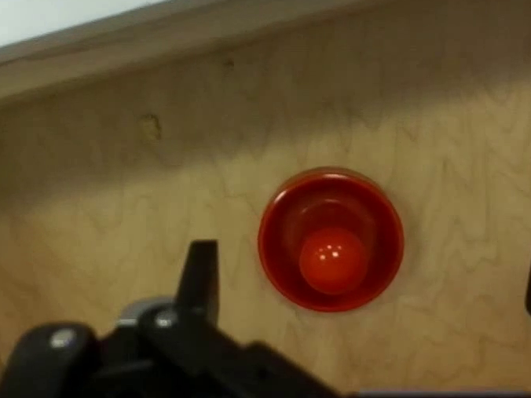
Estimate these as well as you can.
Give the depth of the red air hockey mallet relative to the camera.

27.0 centimeters

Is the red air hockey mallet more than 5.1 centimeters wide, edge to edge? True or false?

true

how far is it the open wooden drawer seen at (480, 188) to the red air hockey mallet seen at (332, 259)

9.7 centimeters

